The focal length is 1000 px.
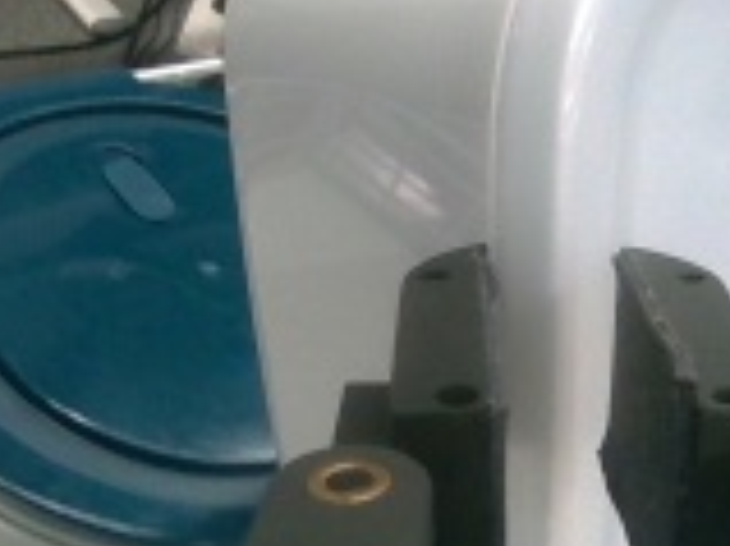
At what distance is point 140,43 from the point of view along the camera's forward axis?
182.1cm

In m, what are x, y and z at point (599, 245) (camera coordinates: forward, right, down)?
(0.117, 0.028, -0.003)

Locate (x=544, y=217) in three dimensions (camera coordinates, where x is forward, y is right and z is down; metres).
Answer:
(0.111, 0.020, -0.006)

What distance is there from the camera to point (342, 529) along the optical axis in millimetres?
69

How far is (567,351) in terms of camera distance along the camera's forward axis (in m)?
0.116

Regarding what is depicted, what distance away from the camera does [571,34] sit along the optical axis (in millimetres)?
106

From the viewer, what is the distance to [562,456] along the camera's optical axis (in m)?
0.117

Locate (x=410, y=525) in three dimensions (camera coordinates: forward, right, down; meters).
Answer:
(0.070, 0.003, 0.018)

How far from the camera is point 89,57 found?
177.7 cm

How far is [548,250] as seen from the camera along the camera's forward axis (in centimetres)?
11.2

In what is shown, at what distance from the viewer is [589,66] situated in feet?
0.350

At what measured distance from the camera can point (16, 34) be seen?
1.764 m
